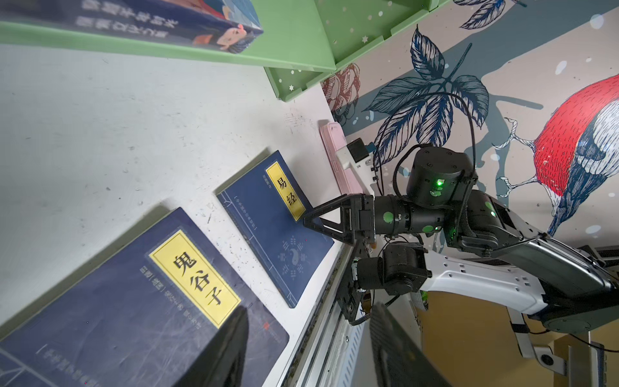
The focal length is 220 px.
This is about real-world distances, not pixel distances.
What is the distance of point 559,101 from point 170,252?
762mm

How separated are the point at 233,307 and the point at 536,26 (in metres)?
0.732

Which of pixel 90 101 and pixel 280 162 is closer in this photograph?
pixel 90 101

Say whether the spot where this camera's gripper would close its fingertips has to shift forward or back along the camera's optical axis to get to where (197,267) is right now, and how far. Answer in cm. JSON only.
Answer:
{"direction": "forward", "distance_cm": 10.8}

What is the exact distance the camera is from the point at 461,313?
0.847 metres

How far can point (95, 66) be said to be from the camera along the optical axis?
0.193m

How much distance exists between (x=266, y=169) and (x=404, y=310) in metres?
0.703

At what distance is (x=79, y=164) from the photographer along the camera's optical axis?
0.170 metres

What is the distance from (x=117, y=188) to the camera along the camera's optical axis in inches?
7.29

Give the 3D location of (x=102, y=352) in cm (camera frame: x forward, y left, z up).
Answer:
(14.9, 14.1, -10.4)

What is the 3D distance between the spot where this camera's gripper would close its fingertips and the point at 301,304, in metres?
0.267

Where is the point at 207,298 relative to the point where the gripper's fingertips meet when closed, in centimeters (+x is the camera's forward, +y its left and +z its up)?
(10.9, 9.4, -4.5)

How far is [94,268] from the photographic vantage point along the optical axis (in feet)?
0.516

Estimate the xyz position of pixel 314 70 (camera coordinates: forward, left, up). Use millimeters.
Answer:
(300, -8, 152)

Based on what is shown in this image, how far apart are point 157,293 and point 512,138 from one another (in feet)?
2.434

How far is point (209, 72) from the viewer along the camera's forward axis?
298mm

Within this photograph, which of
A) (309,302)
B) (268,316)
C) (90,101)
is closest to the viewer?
(90,101)

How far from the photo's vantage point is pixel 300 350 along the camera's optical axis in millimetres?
321

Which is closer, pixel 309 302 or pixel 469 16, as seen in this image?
pixel 309 302

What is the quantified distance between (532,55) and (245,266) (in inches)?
27.25

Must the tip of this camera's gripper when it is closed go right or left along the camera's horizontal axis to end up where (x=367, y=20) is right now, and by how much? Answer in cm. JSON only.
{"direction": "right", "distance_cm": 9.0}

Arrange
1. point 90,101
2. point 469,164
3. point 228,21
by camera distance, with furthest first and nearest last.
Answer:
point 469,164 > point 90,101 > point 228,21

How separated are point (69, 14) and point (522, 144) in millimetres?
754

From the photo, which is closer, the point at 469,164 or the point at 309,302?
the point at 469,164

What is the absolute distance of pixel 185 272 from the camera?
0.640 ft

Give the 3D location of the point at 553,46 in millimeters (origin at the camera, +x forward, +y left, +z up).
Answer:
(450, -507, 274)

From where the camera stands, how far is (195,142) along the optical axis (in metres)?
0.255
